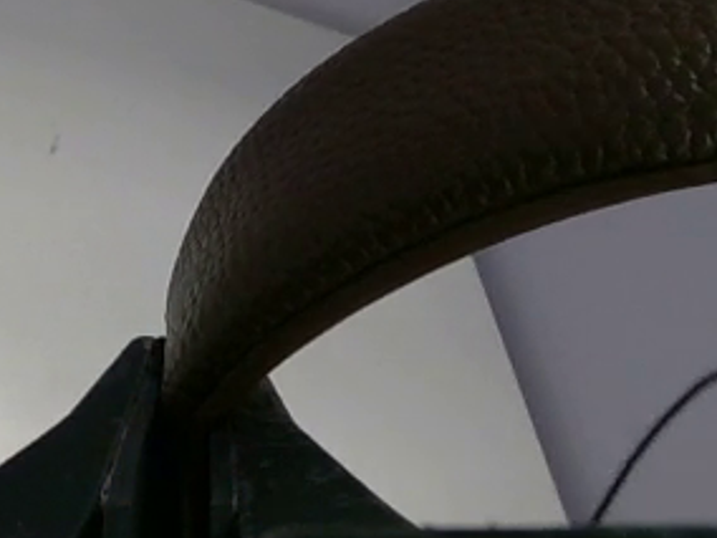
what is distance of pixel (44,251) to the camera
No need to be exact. around 56 centimeters
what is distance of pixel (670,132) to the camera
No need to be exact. around 9 centimeters
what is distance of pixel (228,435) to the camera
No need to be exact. around 10 centimeters
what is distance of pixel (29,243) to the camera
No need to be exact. around 56 centimeters
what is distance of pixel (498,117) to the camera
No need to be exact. around 9 centimeters
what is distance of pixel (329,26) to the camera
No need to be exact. around 92 centimeters
